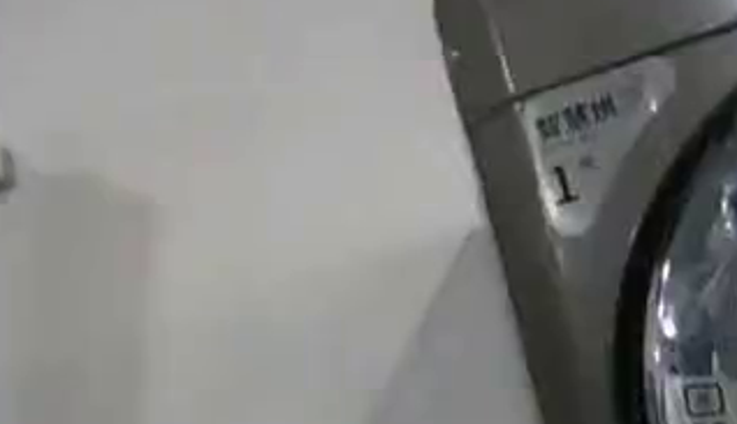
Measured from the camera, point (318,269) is 150cm away.
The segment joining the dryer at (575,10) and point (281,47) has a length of 104cm.
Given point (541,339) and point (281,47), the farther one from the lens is point (281,47).
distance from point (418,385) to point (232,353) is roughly 37cm
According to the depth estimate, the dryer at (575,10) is 66cm from the camera.
